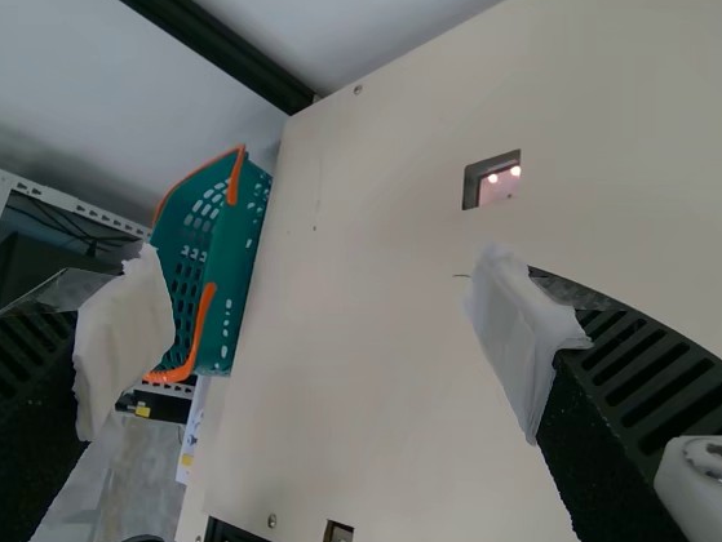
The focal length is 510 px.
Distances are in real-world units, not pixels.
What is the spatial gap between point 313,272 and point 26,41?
63.2 centimetres

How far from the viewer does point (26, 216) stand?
1.17 meters

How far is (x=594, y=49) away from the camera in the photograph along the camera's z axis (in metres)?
0.46

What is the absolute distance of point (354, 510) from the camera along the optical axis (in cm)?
48.0

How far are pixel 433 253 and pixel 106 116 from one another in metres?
0.79

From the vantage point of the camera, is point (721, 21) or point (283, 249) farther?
point (283, 249)

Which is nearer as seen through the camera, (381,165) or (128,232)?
(381,165)

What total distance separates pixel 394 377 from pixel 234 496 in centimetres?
28.2

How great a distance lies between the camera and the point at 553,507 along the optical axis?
0.36 meters

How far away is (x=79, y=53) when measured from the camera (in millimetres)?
817

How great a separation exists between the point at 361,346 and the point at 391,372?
2.16 inches

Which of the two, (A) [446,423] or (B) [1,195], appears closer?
(A) [446,423]

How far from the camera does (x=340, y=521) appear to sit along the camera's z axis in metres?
0.49

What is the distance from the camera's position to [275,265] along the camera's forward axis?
2.324 ft

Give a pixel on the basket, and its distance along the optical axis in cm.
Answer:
(213,263), 71.1 cm

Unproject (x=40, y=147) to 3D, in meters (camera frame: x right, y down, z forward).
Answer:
(-0.732, -0.282, 1.138)

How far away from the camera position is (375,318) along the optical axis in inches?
21.33

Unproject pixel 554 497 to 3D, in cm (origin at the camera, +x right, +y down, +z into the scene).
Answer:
(13.8, 16.2, 35.9)
